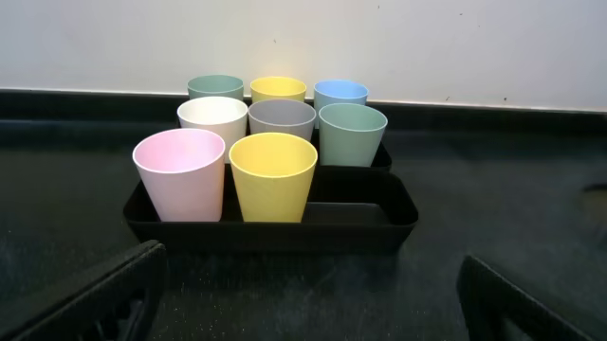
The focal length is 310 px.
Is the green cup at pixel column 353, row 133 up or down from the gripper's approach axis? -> down
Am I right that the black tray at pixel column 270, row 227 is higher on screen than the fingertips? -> yes
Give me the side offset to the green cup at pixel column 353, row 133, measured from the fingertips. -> right 0.044 meters
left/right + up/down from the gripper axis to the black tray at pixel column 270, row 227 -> left 0.031 meters; down 0.085 meters
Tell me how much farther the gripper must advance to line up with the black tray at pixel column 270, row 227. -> 0.140 meters
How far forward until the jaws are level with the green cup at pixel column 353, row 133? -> 0.243 meters
